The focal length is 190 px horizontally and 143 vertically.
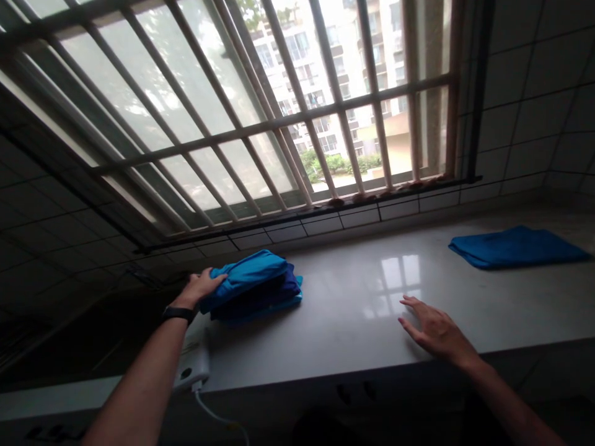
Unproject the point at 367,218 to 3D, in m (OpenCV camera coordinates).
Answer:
(0.273, -0.022, 0.731)

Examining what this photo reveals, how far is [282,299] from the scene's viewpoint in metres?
0.515

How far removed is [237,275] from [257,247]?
352mm

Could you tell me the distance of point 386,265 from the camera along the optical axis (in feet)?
3.020

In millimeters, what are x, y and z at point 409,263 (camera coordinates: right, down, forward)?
(577, 278, 934)

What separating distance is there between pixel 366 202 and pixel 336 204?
10.8 cm

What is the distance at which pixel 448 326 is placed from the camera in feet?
0.996

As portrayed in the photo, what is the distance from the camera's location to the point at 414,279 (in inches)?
40.03

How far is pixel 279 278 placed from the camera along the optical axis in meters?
0.537

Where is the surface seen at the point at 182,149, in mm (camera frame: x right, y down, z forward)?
(-327, -280, 623)

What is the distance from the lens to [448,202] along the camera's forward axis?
2.204ft

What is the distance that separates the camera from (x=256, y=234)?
813 millimetres

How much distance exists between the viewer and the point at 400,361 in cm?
31.5

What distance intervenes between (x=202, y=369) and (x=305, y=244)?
21.33 inches

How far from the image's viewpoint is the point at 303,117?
557 mm
